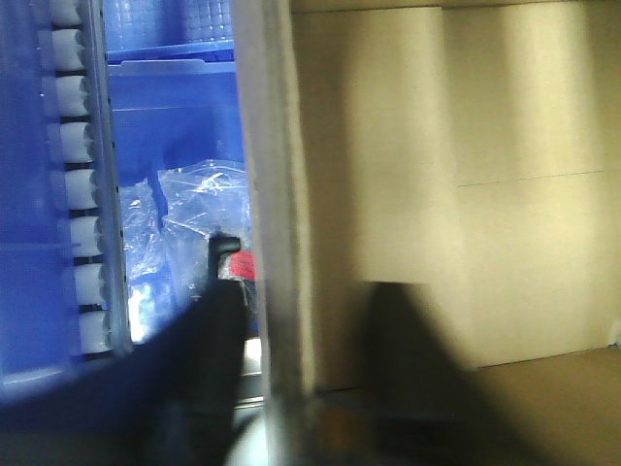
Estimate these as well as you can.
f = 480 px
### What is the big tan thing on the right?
An empty cardboard box

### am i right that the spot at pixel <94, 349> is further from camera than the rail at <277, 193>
Yes.

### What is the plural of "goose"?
Geese

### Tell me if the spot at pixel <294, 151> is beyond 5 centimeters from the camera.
Yes.

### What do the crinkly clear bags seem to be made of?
Thin plastic

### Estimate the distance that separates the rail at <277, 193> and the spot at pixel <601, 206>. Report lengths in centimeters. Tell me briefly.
Roughly 32.5 centimeters.

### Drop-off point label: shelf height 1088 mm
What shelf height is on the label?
1088 mm

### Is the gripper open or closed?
It looks open

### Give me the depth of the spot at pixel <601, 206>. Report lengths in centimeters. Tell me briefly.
Roughly 33.3 centimeters.

